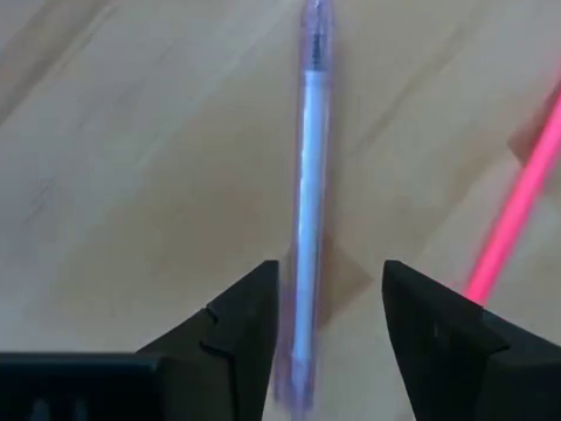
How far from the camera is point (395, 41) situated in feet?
0.40

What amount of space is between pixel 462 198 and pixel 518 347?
0.09m

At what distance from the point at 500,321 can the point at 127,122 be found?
4.14 inches

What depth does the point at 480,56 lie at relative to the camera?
5.13 inches

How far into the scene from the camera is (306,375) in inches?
5.36

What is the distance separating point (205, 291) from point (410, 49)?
10.5cm

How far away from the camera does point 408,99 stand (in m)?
0.13

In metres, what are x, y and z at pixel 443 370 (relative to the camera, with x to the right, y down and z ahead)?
(0.031, 0.031, 0.070)

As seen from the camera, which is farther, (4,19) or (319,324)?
(319,324)

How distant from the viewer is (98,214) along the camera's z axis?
11.3cm

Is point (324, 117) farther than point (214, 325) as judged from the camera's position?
Yes

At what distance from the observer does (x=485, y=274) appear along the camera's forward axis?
143 millimetres

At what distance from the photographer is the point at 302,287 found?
0.420ft

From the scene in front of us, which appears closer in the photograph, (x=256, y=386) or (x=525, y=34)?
(x=256, y=386)

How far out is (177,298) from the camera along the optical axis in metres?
0.12

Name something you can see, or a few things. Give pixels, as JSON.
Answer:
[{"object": "clear pen", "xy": [310, 186]}]

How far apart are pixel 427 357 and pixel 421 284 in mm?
17

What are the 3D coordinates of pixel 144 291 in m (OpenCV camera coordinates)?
(-0.042, 0.025, 0.120)
